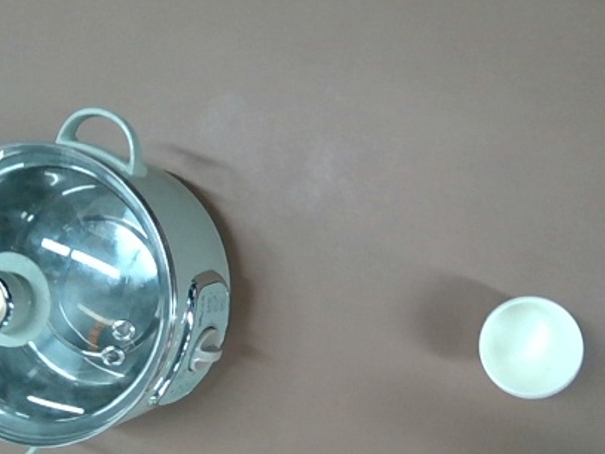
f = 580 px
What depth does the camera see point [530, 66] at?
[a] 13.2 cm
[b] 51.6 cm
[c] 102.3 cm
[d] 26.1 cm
[b]
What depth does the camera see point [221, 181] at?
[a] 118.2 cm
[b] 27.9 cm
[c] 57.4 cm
[c]
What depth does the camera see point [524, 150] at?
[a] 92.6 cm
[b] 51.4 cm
[b]
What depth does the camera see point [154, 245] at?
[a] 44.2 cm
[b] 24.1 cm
[a]
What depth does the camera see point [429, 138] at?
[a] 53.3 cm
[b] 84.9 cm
[a]
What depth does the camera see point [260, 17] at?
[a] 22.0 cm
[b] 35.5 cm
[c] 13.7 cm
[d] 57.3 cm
[d]
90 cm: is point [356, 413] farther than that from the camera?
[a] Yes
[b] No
[b]
